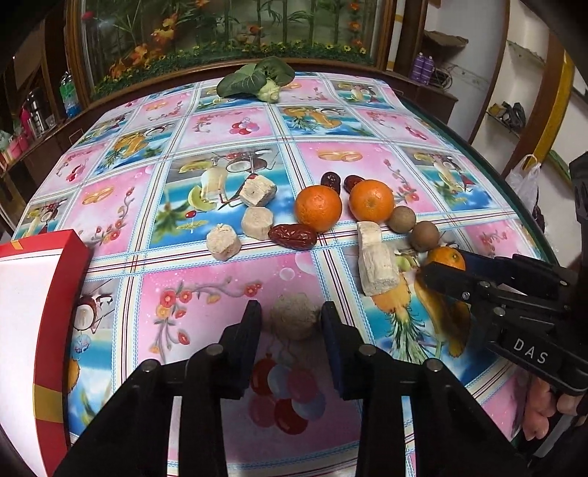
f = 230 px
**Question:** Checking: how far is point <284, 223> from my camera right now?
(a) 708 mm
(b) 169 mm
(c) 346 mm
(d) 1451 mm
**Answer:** (b)

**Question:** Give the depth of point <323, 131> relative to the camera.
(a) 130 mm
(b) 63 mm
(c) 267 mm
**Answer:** (c)

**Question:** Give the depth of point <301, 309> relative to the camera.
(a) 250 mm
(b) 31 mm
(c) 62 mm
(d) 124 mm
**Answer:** (d)

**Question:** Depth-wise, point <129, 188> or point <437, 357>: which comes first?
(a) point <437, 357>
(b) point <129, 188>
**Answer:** (a)

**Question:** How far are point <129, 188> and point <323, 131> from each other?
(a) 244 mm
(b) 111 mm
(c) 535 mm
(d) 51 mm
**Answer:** (a)

